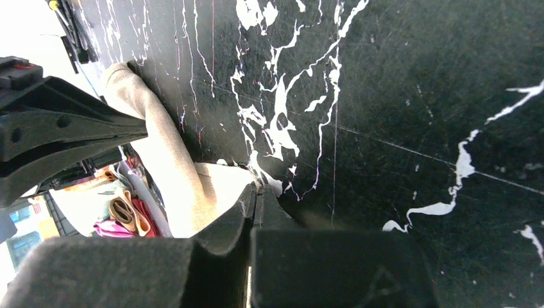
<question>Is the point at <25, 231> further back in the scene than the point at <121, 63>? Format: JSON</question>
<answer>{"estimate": true}</answer>
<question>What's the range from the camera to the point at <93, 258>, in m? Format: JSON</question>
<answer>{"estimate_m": 0.031}</answer>
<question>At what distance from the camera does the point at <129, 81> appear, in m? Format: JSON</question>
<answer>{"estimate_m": 0.243}</answer>
